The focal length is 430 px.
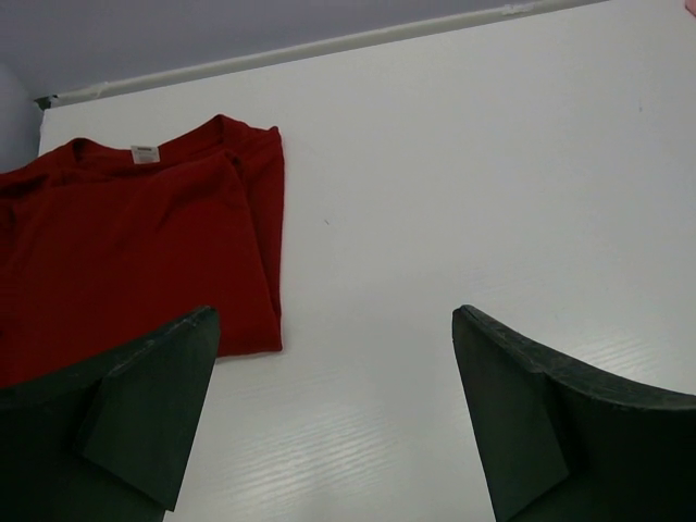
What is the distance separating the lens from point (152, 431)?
4.04 inches

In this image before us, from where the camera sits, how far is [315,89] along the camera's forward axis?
1.602 ft

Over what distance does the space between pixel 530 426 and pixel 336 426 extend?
9.48 inches

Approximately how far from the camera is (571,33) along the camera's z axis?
523 millimetres

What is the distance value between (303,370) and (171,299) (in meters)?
0.123

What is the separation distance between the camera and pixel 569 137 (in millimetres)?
439

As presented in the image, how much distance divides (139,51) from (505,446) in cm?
57.4

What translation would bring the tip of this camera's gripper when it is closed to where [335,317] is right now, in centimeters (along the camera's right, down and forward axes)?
(-0.7, 2.5, 20.2)

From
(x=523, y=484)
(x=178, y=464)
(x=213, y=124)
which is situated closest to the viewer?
(x=523, y=484)

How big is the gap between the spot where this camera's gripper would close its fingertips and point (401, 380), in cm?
19.3

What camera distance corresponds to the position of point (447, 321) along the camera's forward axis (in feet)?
1.134

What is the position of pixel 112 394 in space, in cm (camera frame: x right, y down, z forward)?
(-4.8, 2.6, 8.5)

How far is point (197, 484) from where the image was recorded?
293 mm

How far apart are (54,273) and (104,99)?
244mm

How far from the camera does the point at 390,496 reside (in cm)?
28.5

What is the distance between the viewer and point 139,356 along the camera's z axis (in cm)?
9.8

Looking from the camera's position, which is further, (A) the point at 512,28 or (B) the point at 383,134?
(A) the point at 512,28

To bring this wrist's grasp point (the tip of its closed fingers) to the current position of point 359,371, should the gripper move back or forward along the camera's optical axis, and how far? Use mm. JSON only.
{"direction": "forward", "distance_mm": 179}

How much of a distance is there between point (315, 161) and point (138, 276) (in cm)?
20.1

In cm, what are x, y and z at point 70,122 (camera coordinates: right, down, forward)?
(-31.7, -16.4, 47.5)

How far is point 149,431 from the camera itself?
101 mm

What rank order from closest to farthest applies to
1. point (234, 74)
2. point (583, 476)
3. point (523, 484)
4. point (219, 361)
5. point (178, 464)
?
point (583, 476)
point (523, 484)
point (178, 464)
point (219, 361)
point (234, 74)

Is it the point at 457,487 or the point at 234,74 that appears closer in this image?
the point at 457,487

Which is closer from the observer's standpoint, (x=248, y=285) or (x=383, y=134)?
(x=248, y=285)

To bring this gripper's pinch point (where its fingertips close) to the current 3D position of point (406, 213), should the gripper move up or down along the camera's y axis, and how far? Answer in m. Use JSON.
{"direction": "up", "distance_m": 0.066}

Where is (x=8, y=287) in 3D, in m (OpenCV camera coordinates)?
(-0.287, 0.017, 0.352)

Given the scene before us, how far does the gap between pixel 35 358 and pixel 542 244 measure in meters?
0.428
